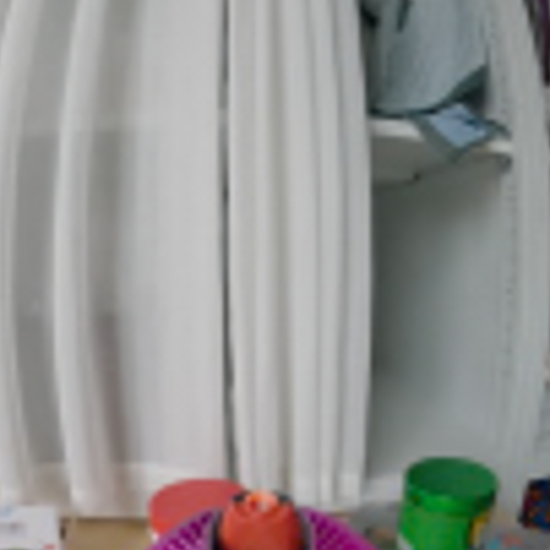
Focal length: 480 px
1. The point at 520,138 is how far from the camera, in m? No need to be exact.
The camera is 0.53 m from the point at 520,138.
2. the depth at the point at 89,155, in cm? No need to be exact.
The depth is 42 cm.
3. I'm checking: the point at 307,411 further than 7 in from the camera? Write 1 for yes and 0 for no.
1
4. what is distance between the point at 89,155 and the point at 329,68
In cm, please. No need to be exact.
I'd say 24 cm.
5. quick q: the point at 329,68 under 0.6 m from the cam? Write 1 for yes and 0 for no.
1
